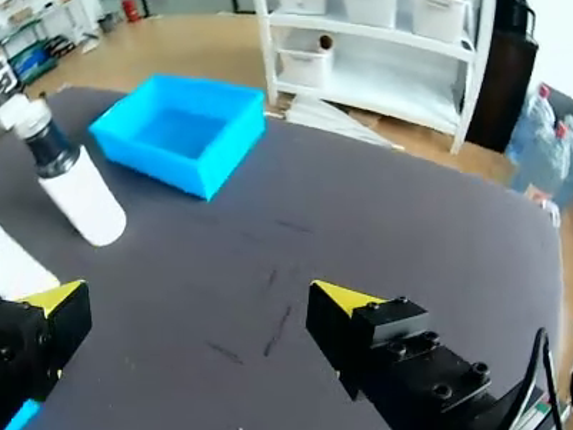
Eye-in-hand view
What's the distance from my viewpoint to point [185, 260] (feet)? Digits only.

1.1

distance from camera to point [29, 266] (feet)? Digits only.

0.8

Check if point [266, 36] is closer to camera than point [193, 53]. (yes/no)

yes

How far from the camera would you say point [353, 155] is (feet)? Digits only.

1.4

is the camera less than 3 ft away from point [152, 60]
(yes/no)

no

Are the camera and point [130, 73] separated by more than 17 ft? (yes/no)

no

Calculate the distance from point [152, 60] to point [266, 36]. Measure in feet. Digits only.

5.2

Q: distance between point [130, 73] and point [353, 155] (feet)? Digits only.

8.6

